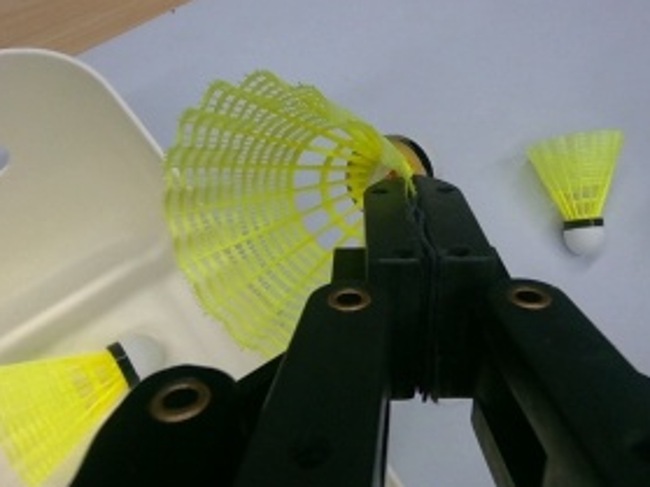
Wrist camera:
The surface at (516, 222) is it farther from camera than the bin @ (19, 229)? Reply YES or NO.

YES

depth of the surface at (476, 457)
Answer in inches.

12 in

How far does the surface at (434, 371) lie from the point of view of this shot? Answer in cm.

9 cm

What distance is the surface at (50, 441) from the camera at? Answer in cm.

25 cm

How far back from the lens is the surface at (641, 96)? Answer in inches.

16 in

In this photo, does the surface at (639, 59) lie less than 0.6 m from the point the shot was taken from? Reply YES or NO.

YES

